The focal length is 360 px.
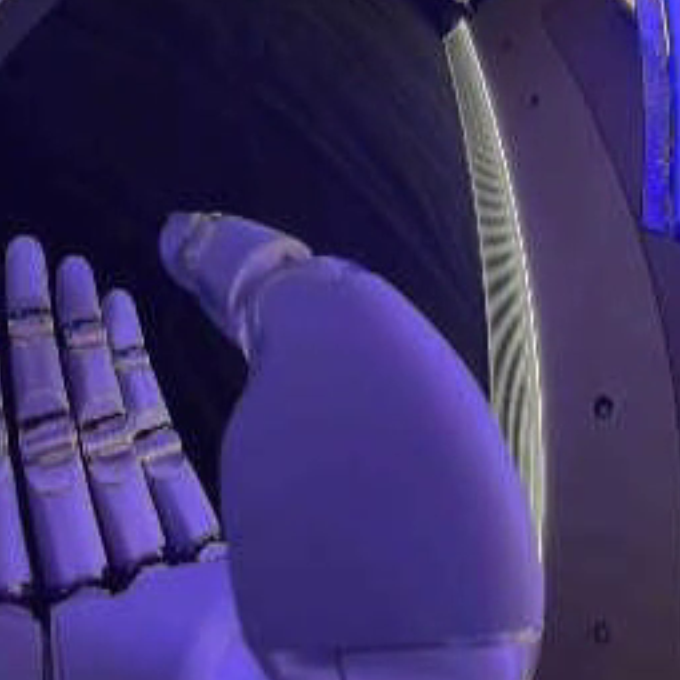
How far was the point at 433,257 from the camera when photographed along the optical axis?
1.559m

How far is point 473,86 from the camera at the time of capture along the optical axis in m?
2.349

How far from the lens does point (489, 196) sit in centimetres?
212.5

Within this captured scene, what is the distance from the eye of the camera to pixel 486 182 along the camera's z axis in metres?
2.153

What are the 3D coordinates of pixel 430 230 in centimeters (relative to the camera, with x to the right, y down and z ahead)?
(41.4, -38.3, 158.7)

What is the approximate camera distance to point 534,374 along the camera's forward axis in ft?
5.612

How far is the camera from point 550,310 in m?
1.732

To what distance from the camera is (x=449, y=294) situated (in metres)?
1.620

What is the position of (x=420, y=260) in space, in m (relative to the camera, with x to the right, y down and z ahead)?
(0.332, -0.256, 1.465)

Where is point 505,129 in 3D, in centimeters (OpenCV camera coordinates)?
(111.0, -104.6, 210.6)

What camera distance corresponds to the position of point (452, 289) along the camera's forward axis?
1.654 metres

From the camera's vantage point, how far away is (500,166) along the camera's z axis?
2106 millimetres
